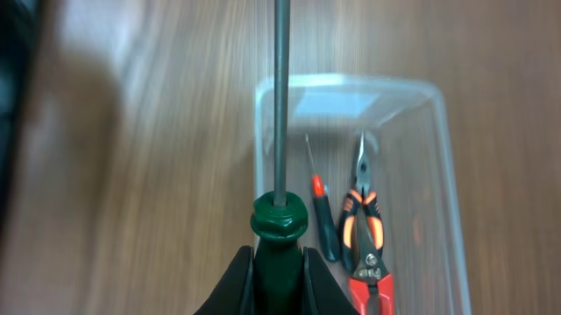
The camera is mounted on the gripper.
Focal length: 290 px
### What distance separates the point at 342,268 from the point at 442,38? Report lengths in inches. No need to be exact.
14 in

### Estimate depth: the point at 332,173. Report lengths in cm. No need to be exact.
35 cm

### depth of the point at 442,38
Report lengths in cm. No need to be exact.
41 cm

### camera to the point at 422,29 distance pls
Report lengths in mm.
407 mm

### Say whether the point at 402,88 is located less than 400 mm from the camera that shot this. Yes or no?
yes

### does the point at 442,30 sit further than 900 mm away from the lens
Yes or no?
no

